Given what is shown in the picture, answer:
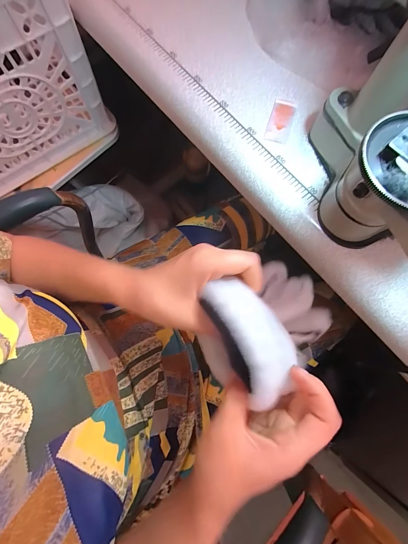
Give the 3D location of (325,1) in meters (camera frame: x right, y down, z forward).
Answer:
(0.143, -0.319, 0.304)

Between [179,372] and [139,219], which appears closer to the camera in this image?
[179,372]

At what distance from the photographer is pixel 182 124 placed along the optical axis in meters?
0.34

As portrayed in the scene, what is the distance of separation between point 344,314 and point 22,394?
1.432 feet

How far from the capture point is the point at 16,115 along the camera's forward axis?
42.0cm

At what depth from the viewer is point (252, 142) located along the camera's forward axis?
0.30 m

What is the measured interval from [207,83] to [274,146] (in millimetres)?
122

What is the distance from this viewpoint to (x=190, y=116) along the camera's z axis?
1.049 ft

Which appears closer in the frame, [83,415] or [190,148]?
[83,415]

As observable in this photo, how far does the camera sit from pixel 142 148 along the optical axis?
88.4 centimetres

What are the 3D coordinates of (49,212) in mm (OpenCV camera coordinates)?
(-377, -146, 628)

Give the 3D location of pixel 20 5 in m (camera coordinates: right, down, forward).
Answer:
(-0.230, -0.333, 0.322)

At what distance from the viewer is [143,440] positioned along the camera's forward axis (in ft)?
0.95

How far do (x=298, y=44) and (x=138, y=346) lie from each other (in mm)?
418

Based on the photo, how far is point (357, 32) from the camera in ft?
1.05

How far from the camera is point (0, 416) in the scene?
0.557ft

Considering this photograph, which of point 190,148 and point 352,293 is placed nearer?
point 352,293

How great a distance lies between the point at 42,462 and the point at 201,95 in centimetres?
39.2

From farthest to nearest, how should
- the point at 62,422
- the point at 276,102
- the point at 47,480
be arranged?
the point at 276,102, the point at 62,422, the point at 47,480

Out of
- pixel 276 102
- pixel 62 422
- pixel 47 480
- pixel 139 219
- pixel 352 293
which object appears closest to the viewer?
pixel 47 480

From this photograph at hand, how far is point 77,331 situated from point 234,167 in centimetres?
25.2

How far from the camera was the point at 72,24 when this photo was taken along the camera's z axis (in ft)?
1.24

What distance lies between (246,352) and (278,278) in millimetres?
79
